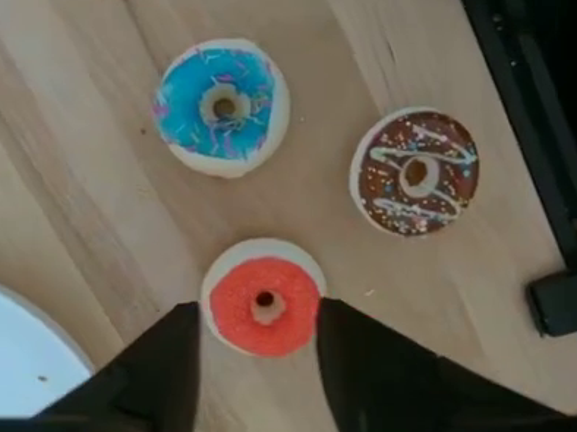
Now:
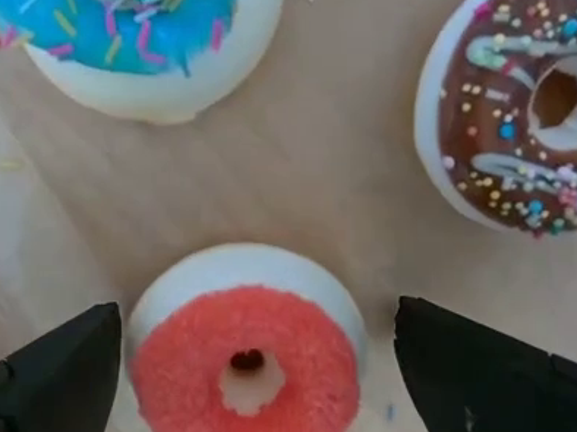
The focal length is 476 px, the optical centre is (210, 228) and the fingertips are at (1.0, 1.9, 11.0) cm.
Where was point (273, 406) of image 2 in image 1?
[278, 320]
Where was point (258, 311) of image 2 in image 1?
[272, 270]
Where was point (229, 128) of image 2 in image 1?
[259, 181]
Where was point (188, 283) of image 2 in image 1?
[237, 256]
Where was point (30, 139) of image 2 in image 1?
[156, 182]
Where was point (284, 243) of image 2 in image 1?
[285, 237]
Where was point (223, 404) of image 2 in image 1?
[253, 318]
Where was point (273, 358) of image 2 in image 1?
[278, 295]
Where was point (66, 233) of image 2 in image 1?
[171, 229]
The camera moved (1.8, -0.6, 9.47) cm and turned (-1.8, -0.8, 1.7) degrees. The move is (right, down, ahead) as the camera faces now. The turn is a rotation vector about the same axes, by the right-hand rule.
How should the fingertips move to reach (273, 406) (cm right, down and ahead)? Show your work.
Same point in image 1: (278, 320)
Lens distortion: small
With the camera's turn undone = (278, 320) rotated by (1.8, 0.8, -1.7) degrees = (287, 303)
Parallax in y = 303 - 406 = -103 px
Pixels from centre = 303 - 228 = 75 px
Depth = (focal length * move down - pixels from centre * move ahead) / parallax = (476 * (-0.6) - 75 * 9.47) / (-103) = (-285.6 - 710.25) / (-103) = -995.85 / (-103) = 9.7 cm
Right of the camera = (x - centre x) * depth / focal length = (273 - 210) * 9.7 / 476 = 1.3 cm
Down from the camera = (y - centre y) * depth / focal length = (406 - 228) * 9.7 / 476 = 3.6 cm
Offset = (right, down, depth) - fingertips = (1.3, 3.6, 9.7) - (1.0, 1.9, 11.0) = (0.3, 1.7, -1.3) cm
Between the fingers? maybe
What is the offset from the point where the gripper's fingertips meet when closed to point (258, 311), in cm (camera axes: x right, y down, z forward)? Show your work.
Same point in image 1: (272, 270)
Lens distortion: small
With the camera's turn undone = (272, 270) rotated by (1.8, 0.8, -1.7) degrees = (280, 253)
Parallax in y = 253 - 311 = -58 px
Pixels from centre = 253 - 228 = 25 px
Depth = (focal length * move down - pixels from centre * move ahead) / parallax = (476 * (-0.6) - 25 * 9.47) / (-58) = (-285.6 - 236.75) / (-58) = -522.35 / (-58) = 9.0 cm
Right of the camera = (x - centre x) * depth / focal length = (258 - 210) * 9.0 / 476 = 0.9 cm
Down from the camera = (y - centre y) * depth / focal length = (311 - 228) * 9.0 / 476 = 1.6 cm
Offset = (right, down, depth) - fingertips = (0.9, 1.6, 9.0) - (1.0, 1.9, 11.0) = (-0.1, -0.3, -2.0) cm
Between the fingers? yes
